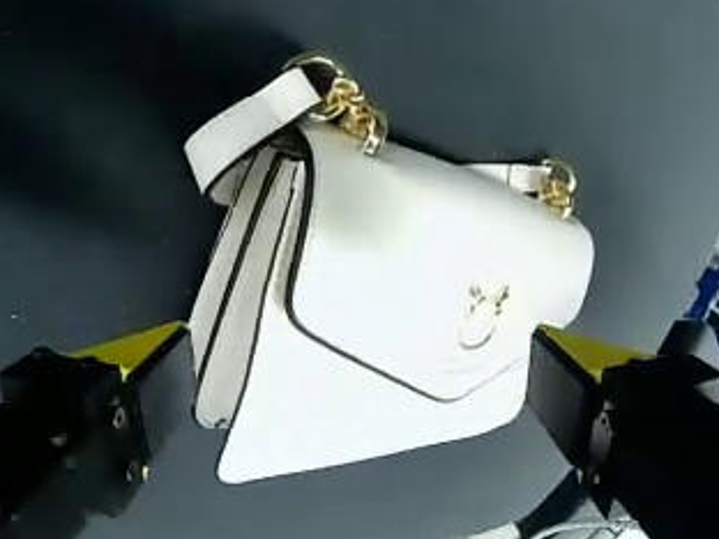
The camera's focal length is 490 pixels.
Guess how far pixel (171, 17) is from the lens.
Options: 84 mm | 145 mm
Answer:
145 mm
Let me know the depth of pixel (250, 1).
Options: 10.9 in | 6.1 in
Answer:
6.1 in
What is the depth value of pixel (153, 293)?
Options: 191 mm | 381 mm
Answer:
191 mm
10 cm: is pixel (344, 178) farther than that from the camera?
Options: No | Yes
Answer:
Yes
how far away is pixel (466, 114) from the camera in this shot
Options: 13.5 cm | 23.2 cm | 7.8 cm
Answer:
23.2 cm
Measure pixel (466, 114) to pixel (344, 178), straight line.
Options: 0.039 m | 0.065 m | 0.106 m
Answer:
0.106 m
